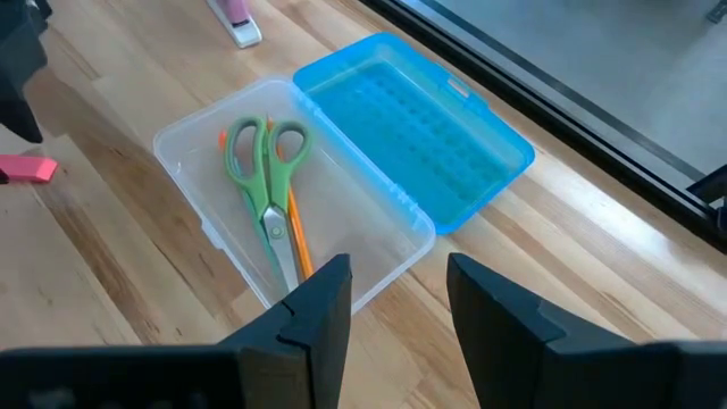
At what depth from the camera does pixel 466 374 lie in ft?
0.89

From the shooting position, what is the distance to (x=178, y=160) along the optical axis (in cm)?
32.7

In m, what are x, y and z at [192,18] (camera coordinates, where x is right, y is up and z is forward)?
(-0.206, 0.218, 0.426)

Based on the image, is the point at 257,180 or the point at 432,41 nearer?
the point at 257,180

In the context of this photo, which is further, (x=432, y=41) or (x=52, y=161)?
(x=432, y=41)

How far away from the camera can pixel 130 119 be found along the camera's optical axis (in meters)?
0.35

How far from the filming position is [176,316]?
26.7cm

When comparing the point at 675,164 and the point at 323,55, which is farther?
the point at 675,164

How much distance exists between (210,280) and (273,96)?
17.2cm

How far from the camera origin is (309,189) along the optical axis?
1.076ft

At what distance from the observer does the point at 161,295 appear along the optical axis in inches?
10.73

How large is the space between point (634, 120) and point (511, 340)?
7.031 ft

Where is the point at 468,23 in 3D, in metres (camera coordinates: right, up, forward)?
(0.527, 0.982, 1.975)

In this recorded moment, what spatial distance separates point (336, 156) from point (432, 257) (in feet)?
0.40

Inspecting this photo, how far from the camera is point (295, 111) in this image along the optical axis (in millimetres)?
345

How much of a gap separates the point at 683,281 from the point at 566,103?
166.7 centimetres

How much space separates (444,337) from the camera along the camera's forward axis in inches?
11.06

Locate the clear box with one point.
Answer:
(340, 216)
